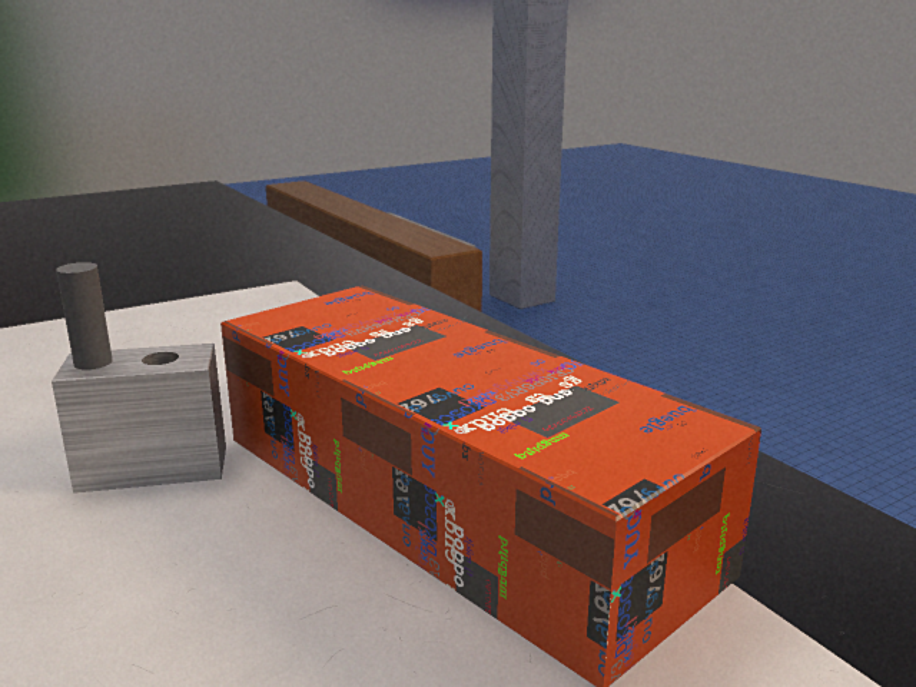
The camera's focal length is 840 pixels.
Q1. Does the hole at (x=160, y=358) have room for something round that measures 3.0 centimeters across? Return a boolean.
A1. false

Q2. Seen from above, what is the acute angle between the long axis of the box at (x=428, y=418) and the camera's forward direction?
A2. roughly 43°

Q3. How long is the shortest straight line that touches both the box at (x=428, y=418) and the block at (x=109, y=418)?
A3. roughly 0.5 centimeters

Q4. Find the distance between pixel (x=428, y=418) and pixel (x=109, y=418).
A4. roughly 14.8 centimeters

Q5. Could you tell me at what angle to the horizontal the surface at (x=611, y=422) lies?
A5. roughly 0°

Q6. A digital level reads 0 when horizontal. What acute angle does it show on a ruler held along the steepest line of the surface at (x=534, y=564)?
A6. roughly 90°

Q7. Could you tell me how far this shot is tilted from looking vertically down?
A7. roughly 69°

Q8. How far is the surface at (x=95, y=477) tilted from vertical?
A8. roughly 0°

